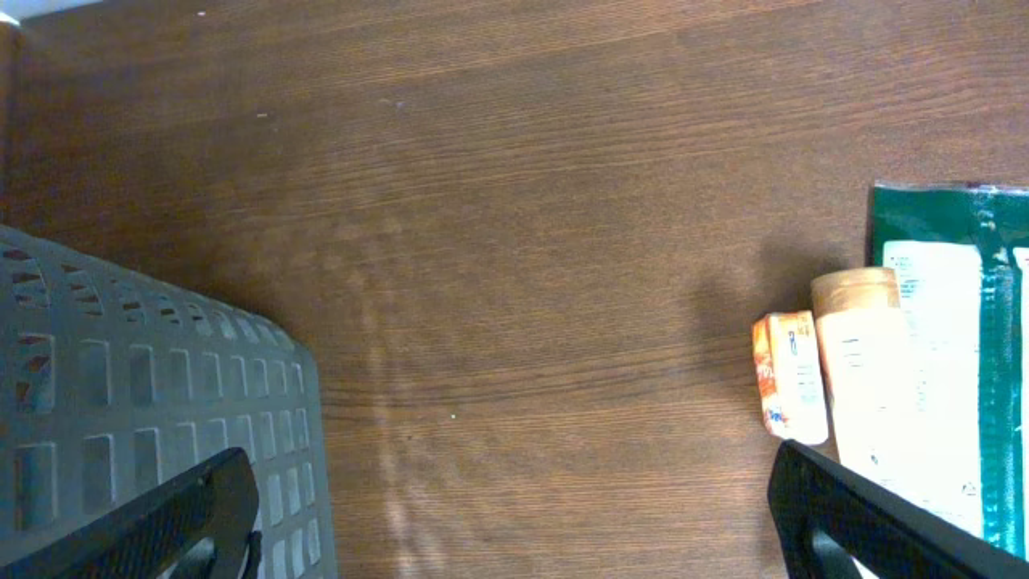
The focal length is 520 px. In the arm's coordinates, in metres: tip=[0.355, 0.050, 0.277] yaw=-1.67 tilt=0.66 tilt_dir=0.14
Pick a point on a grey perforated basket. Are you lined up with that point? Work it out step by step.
Grey perforated basket: at (155, 378)
Where the gripper would land if it went straight down: (584, 410)
Error right in the picture: about -0.175 m
Error up in the picture: about 0.017 m
Picture right, in the arm's axes = (cos(yaw), sin(yaw)) = (cos(-1.67), sin(-1.67)) = (-0.099, -0.995)
Picture up, in the arm's axes = (-sin(yaw), cos(yaw)) = (0.995, -0.099)
Move = error right * picture right + error up * picture up = -0.175 * (-0.099, -0.995) + 0.017 * (0.995, -0.099) = (0.034, 0.172) m
Target = tip + move = (0.355, 0.050) + (0.034, 0.172) = (0.389, 0.222) m
Length of the move = sqrt(0.034^2 + 0.172^2) = 0.175 m
Lined up (within 0.02 m)? 0.175 >= 0.02, so no
